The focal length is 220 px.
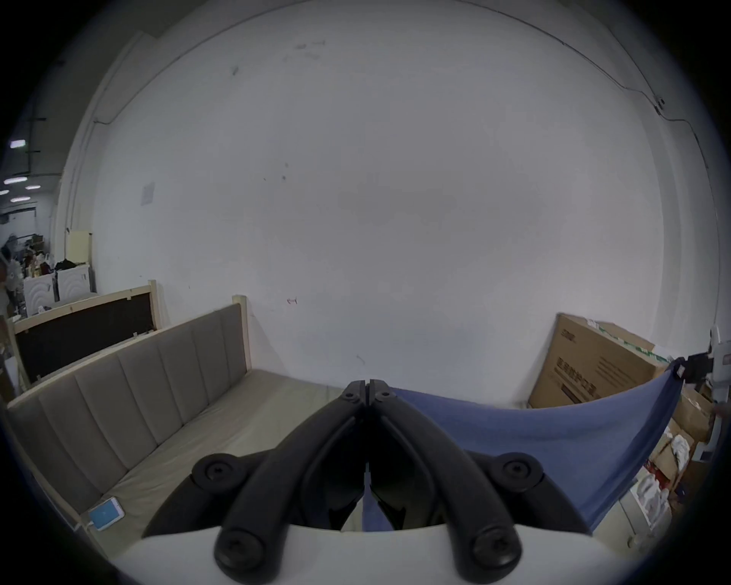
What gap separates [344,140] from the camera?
29.22 inches

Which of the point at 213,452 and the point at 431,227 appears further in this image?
the point at 431,227

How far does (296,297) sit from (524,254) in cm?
98.0

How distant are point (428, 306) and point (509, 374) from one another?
54.2cm

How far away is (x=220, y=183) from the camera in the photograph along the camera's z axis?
2.755ft

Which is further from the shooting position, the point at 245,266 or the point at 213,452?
the point at 245,266

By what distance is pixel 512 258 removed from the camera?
74.5 cm

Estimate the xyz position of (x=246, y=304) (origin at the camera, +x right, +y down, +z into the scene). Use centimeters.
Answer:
(-56.9, 5.1, 93.5)

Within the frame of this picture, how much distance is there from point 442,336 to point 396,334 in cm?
18.9

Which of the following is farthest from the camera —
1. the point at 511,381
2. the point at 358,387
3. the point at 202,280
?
the point at 202,280

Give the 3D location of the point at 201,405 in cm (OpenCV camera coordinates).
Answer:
(-63.3, 43.2, 60.6)

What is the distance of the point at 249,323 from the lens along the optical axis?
955 mm

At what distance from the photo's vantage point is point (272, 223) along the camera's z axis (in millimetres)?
848

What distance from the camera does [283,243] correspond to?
85.8cm

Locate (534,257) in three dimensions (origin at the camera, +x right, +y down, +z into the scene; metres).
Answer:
(0.711, -0.153, 0.727)

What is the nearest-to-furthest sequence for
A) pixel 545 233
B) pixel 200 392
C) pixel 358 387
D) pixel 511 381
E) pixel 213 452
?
pixel 358 387 → pixel 213 452 → pixel 200 392 → pixel 545 233 → pixel 511 381

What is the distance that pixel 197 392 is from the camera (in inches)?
23.44

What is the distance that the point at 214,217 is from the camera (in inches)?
34.56

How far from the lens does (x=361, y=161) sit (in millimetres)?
754

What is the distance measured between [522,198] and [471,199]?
24.1 cm

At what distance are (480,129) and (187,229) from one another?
5.039ft

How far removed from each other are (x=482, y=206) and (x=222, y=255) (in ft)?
3.910

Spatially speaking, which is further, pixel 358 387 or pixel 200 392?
pixel 200 392
